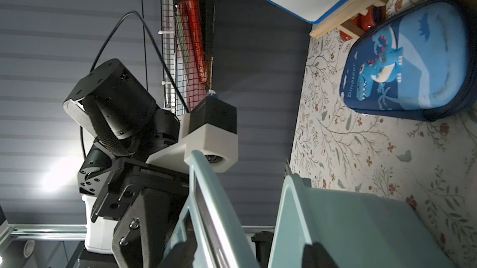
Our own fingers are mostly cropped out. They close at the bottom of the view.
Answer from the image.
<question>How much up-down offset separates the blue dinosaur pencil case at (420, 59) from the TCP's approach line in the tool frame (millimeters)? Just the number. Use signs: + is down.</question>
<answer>-13</answer>
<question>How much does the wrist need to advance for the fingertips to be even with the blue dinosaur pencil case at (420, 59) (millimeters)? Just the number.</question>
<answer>186</answer>
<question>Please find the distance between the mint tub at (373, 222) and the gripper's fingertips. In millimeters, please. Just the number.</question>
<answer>224</answer>
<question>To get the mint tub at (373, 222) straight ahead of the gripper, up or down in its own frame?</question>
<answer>down</answer>
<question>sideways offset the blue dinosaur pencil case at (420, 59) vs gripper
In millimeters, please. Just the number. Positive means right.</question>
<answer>165</answer>
